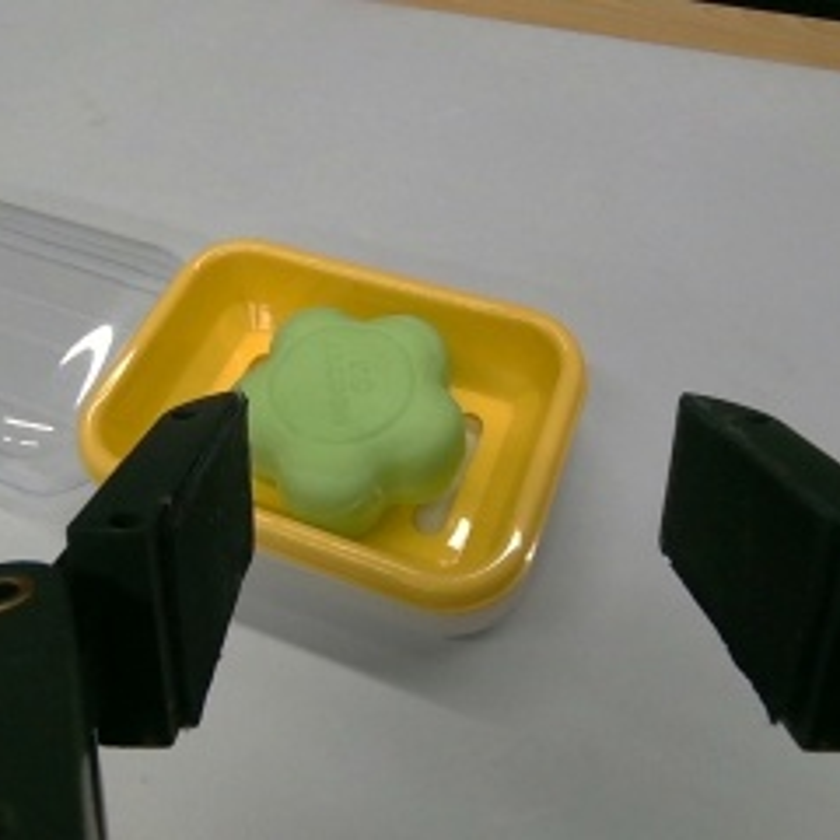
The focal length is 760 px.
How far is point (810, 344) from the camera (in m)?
0.254
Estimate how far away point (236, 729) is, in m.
0.199
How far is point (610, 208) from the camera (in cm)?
29.2
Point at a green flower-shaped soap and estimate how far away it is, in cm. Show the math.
Pixel: (355, 414)
Edge pixels: (340, 313), (369, 528)
Apparent span = √((369 - 340)² + (528 - 313)²) = 217 px
True span ≈ 6.0 cm
Distance from the camera = focal length · true span / apparent span = 760 · 6.0 / 217 = 21.0 cm
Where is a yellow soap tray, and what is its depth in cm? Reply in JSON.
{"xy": [180, 358], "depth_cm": 23.9}
